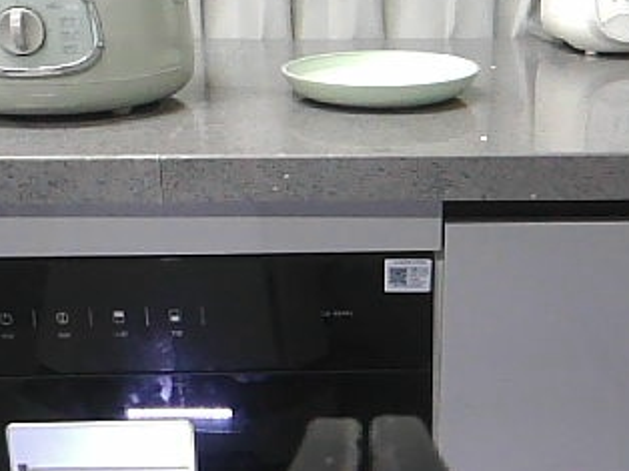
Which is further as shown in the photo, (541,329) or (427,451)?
(541,329)

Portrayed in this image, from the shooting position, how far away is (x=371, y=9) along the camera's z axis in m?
1.380

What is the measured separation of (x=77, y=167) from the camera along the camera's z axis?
2.634ft

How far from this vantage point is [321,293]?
2.786 ft

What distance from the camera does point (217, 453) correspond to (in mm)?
906

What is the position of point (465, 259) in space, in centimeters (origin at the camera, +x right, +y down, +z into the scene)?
(12.7, 2.0, 82.8)

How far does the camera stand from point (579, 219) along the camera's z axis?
81.3cm

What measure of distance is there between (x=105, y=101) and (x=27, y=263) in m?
0.162

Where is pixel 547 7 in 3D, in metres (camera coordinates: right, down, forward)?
(0.299, -0.292, 1.265)

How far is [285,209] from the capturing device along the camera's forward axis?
821 millimetres

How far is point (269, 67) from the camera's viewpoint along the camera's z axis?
46.77 inches

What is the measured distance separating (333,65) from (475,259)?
341 millimetres

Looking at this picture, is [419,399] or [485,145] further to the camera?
[419,399]

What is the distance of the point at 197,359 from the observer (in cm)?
87.4

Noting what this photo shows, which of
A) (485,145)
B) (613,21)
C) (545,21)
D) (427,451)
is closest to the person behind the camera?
(427,451)

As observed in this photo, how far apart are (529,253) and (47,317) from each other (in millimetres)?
412

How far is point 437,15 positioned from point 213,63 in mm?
360

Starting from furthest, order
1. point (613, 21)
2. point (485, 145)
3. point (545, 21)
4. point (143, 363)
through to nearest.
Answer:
point (545, 21) → point (613, 21) → point (143, 363) → point (485, 145)

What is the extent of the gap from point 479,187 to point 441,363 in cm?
16.7

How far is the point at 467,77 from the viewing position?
947 millimetres

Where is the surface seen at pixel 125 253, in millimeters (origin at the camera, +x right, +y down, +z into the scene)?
(-157, 15, 840)

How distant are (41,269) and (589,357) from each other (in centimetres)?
47.3
